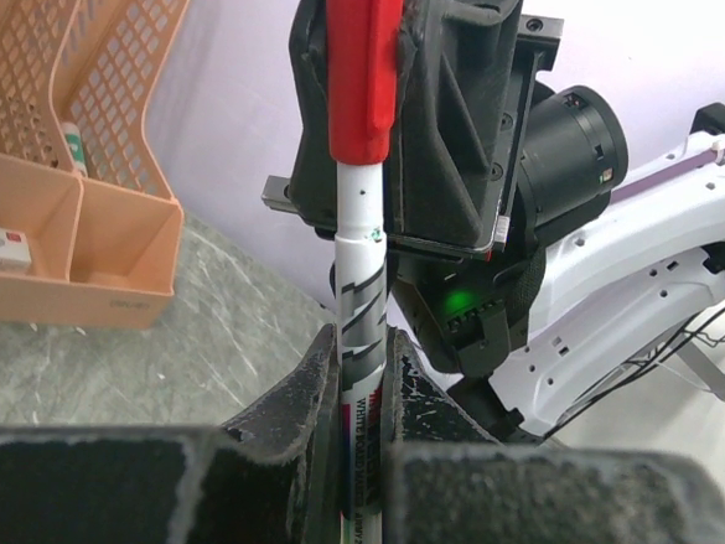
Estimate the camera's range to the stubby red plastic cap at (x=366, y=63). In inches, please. 3.4 in
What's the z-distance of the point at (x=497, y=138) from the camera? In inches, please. 6.1 in
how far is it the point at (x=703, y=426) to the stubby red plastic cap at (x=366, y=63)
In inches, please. 51.8 in
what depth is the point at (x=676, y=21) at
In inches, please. 24.1 in
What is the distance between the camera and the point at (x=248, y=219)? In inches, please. 27.7 in
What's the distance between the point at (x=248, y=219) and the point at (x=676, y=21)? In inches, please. 22.7 in
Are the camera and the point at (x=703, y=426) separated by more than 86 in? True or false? False
